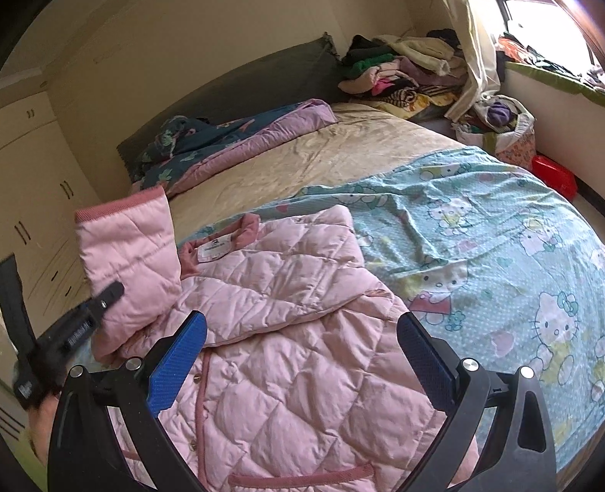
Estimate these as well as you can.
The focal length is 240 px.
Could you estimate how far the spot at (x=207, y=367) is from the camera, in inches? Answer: 10.4in
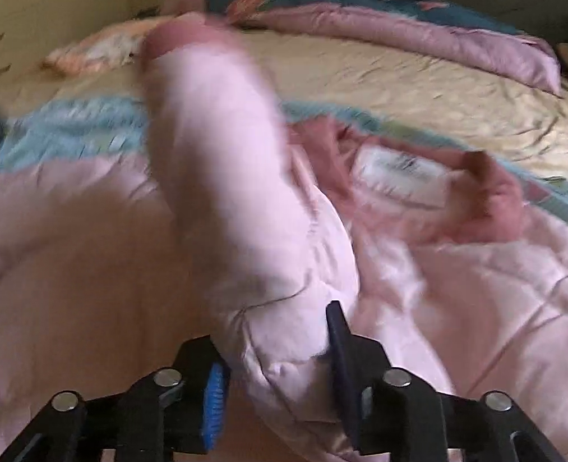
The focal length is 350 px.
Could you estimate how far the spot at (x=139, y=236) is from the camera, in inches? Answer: 8.8in
